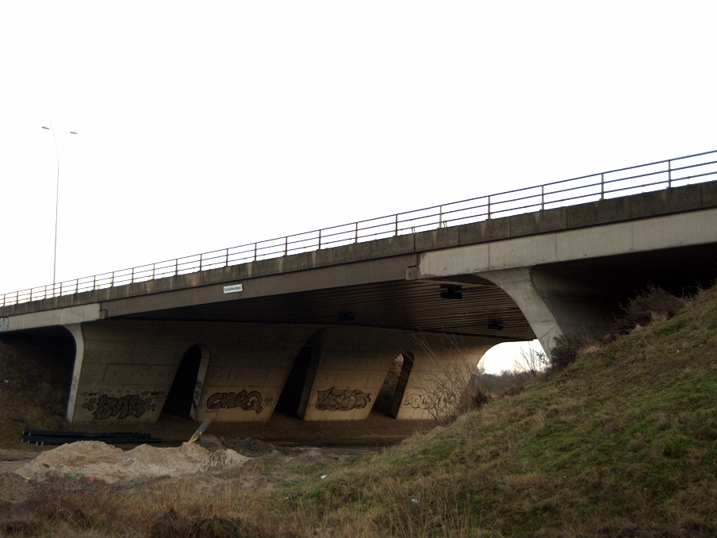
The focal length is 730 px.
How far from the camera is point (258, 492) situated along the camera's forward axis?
1366cm

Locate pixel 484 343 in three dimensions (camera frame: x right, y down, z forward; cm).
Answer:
(851, 502, 4937)

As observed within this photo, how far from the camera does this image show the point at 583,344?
19.3m

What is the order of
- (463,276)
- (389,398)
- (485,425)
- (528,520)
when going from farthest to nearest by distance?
(389,398), (463,276), (485,425), (528,520)

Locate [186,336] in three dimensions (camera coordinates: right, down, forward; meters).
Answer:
(-9.61, 3.75, 40.63)

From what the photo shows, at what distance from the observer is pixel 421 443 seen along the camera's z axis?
603 inches

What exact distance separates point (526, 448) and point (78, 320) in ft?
108

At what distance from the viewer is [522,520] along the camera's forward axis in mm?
9811

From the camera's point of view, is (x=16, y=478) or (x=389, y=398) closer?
(x=16, y=478)

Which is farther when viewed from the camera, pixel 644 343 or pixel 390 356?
pixel 390 356

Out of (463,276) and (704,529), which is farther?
(463,276)

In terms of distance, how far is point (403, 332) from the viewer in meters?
44.7

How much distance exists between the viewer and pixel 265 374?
4413 centimetres

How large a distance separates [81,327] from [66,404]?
248 inches

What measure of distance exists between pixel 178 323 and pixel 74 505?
98.7 ft

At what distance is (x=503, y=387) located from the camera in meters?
19.5

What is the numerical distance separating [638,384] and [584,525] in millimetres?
5169

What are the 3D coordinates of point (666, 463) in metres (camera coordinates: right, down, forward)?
(4.13, 2.61, 9.79)

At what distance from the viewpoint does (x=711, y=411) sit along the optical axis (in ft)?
34.5

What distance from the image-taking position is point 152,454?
2150 centimetres

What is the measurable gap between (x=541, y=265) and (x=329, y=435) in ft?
86.5

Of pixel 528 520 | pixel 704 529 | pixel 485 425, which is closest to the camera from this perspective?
pixel 704 529

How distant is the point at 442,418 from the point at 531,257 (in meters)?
5.58
